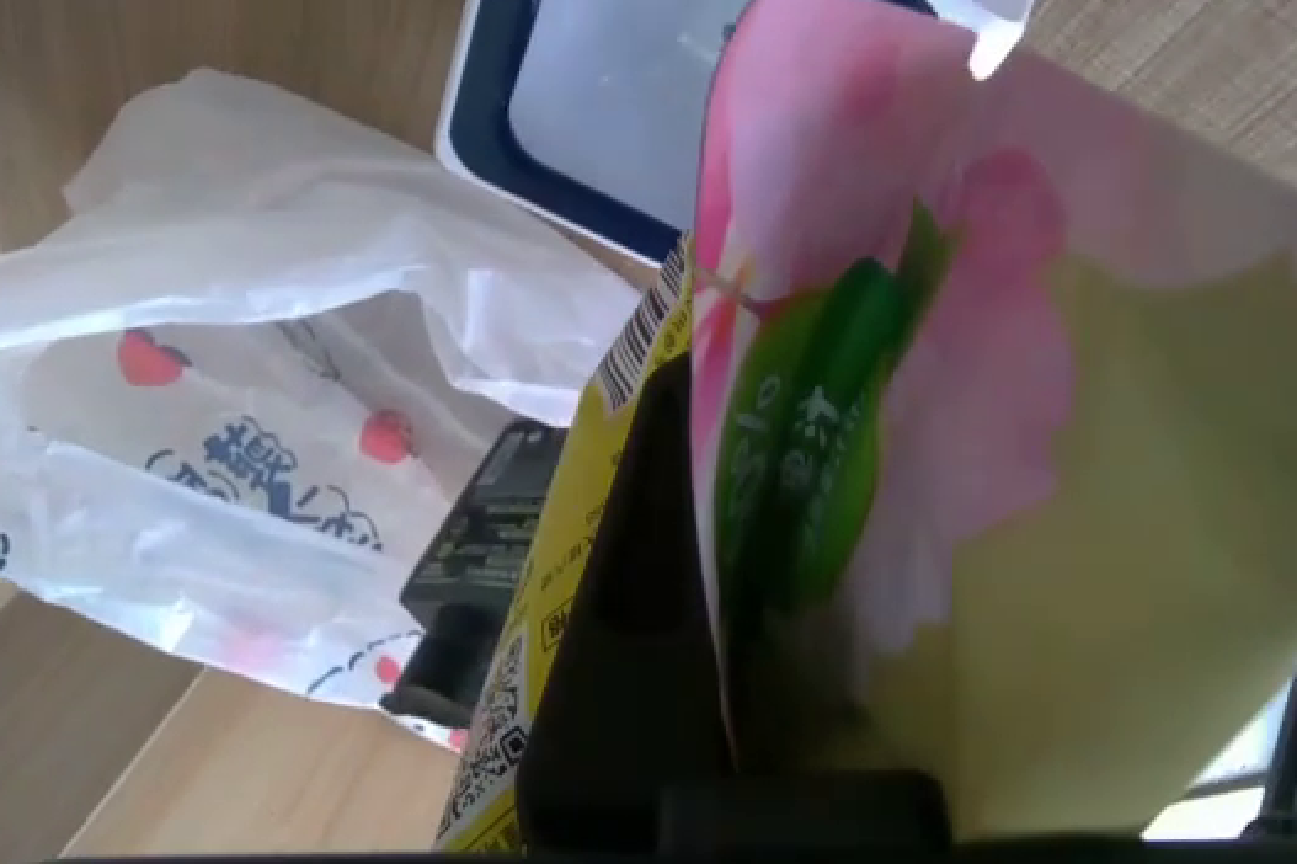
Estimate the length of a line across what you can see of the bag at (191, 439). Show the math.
True size ≈ 19.8 cm
Edge pixels: (90, 616), (369, 132)
Size in pixels = √((369 - 90)² + (616 - 132)²) = 559 px
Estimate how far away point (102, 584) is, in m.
0.282
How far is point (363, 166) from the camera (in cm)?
26.7
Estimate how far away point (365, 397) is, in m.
0.377
